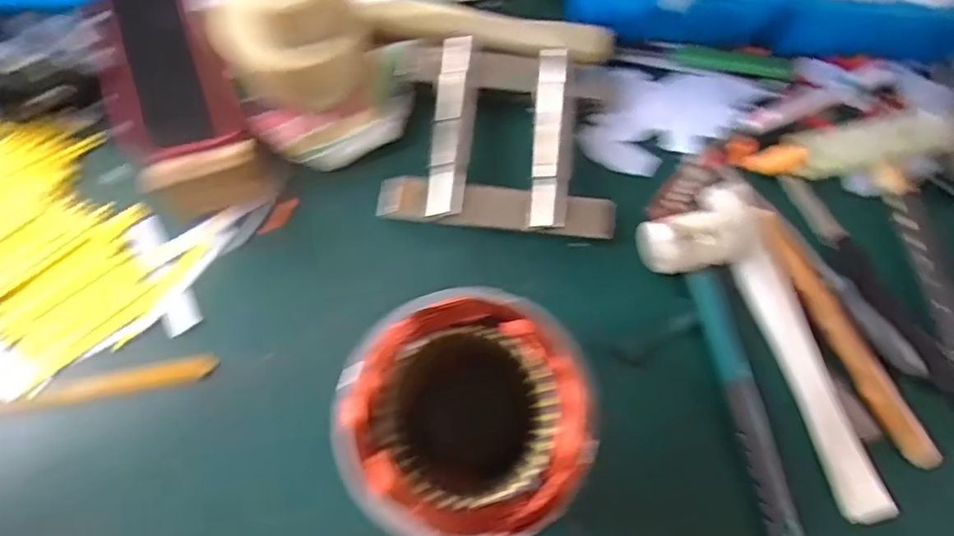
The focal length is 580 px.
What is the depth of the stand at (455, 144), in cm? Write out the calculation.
Edge pixels: (376, 207), (616, 207)
Physical size ≈ 22.3 cm
Apparent size = 616 - 376 = 240 px
Distance = focal length × physical size / apparent size = 580 × 22.3 / 240 = 53.9 cm
